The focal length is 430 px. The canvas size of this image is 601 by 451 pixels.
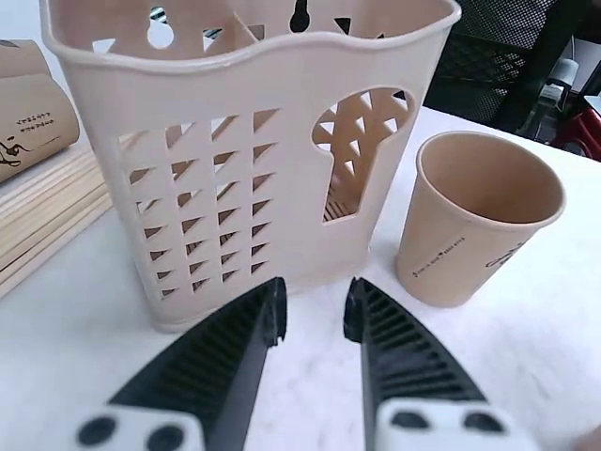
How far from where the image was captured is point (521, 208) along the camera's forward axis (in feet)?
0.783

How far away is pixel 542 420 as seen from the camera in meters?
0.222

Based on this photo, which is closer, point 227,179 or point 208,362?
point 208,362

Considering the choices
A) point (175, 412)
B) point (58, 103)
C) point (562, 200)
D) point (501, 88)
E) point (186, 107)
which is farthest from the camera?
point (501, 88)

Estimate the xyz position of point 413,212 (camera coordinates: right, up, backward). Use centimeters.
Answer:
(6.4, 0.3, -23.0)

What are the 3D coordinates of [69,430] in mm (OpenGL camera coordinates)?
(-38, -35, -71)

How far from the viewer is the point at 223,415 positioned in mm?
82

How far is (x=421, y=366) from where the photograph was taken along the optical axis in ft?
0.305

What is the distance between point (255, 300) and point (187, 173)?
0.062 metres

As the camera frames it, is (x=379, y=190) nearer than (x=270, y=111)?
No

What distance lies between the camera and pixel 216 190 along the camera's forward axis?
17.1cm

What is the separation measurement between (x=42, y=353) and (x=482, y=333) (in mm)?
241

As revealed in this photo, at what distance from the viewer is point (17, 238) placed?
0.863 feet

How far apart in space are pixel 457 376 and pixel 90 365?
19.3 centimetres

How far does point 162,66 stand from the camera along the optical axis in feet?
0.408

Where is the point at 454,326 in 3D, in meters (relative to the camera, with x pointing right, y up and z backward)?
(0.094, -0.063, -0.252)

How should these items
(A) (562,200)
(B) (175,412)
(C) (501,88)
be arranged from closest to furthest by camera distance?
(B) (175,412) → (A) (562,200) → (C) (501,88)

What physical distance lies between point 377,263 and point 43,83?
0.254 m

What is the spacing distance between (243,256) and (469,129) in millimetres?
274

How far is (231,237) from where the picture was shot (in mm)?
199

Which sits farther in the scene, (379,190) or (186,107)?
(379,190)

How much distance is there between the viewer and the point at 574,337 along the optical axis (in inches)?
10.03

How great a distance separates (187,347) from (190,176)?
3.05 inches
